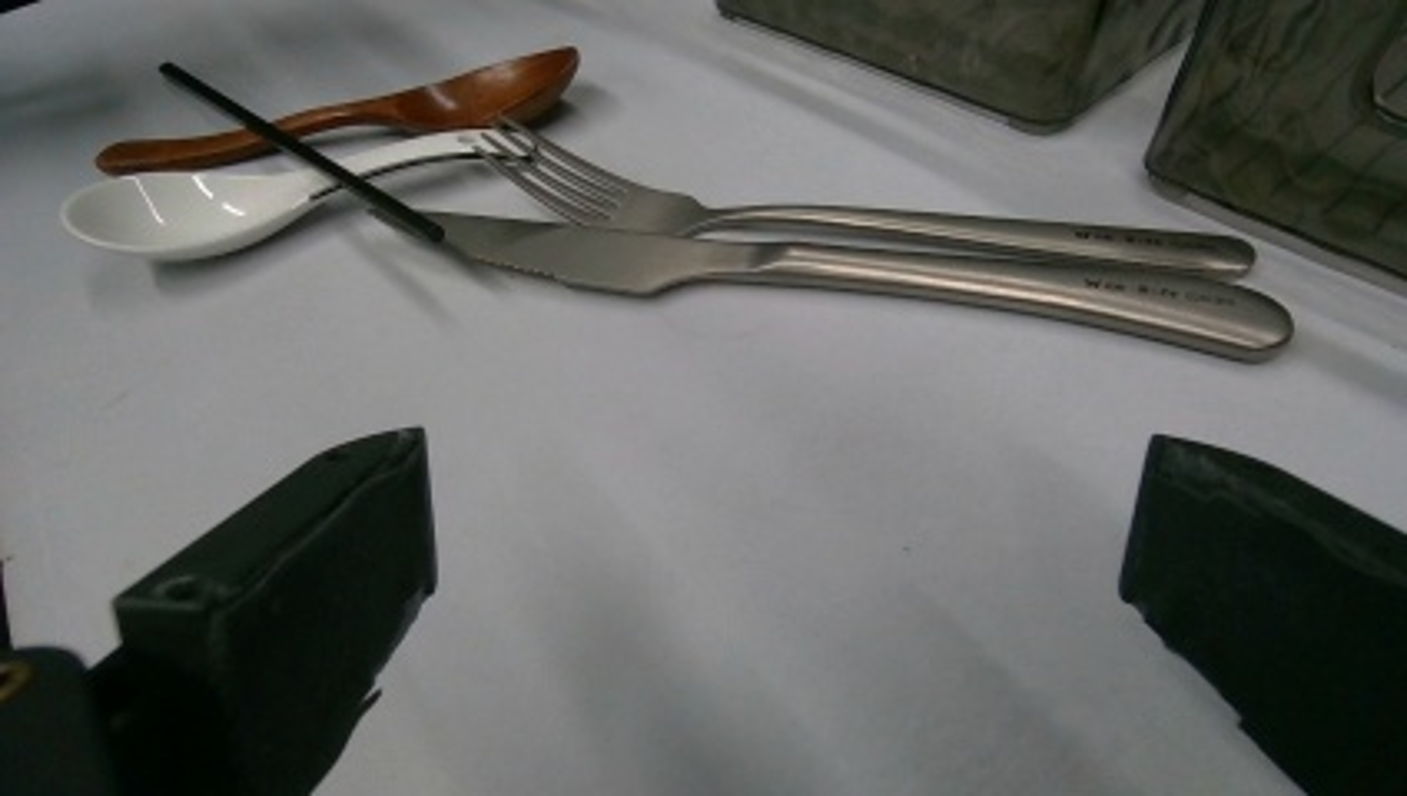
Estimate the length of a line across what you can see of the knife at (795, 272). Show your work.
Real span ~ 20.0 cm
Edges: (447, 234), (1291, 326)
Apparent span = sqrt((1291 - 447)**2 + (326 - 234)**2) = 849 px
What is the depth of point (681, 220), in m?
0.195
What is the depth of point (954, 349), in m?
0.157
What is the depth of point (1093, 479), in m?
0.133
